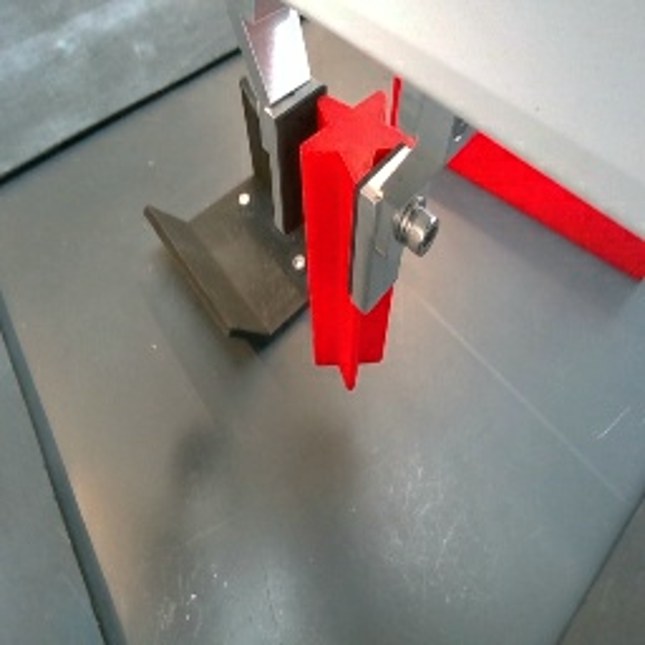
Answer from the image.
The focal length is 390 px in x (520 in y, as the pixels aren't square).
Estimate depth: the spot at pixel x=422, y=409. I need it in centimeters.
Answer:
The depth is 25.4 centimeters.
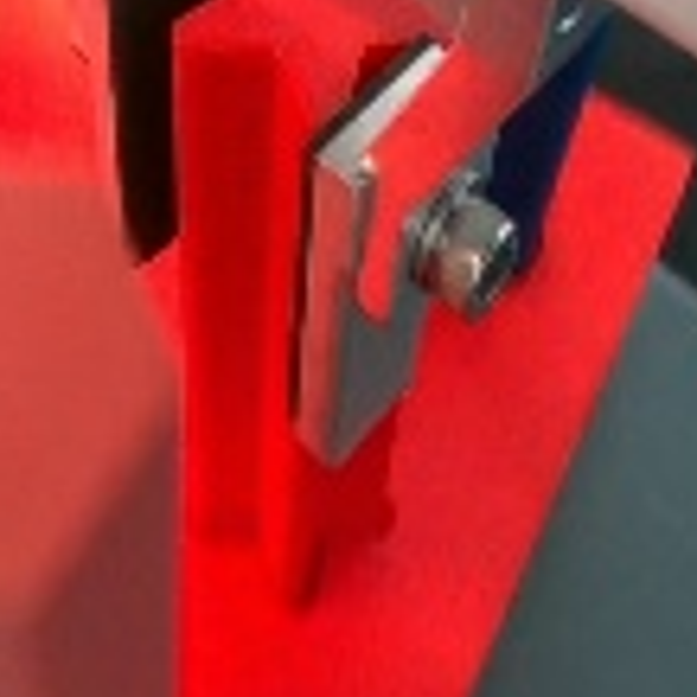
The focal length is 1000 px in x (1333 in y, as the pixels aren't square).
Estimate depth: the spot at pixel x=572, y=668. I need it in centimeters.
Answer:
The depth is 23.3 centimeters.
